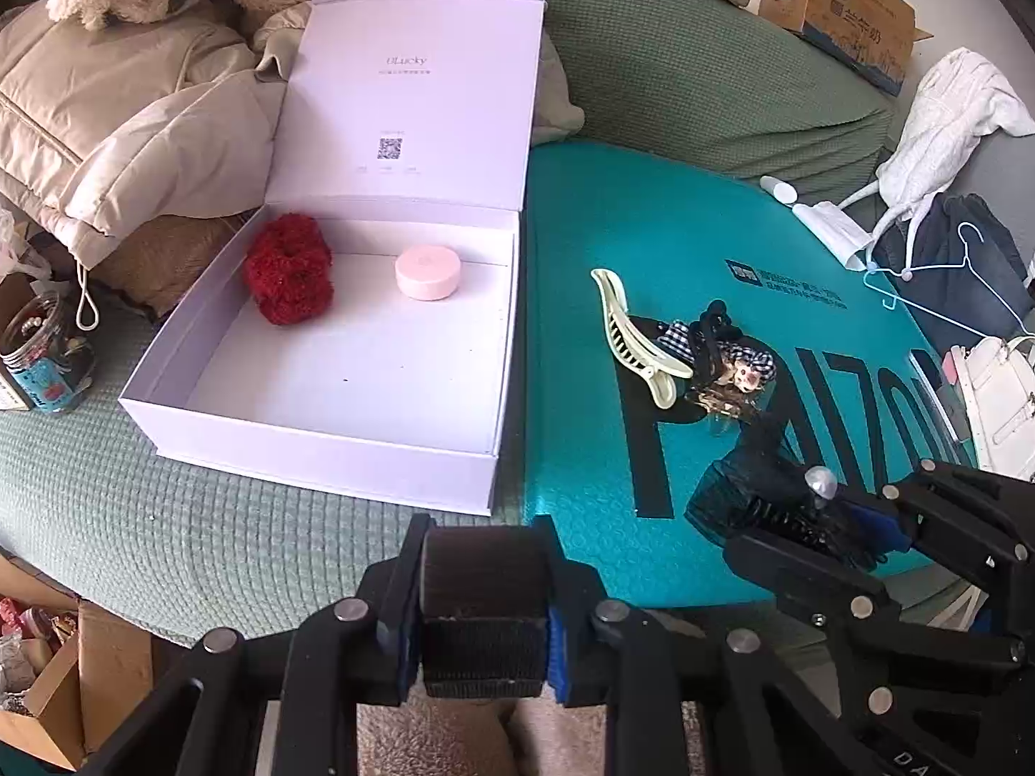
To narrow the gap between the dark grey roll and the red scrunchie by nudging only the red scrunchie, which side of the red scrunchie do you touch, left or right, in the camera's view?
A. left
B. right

A

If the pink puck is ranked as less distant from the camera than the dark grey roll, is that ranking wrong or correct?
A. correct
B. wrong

B

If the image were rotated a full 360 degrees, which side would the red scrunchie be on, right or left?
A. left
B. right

A

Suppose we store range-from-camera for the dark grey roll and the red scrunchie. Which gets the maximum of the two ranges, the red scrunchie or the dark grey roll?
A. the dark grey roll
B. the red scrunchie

B

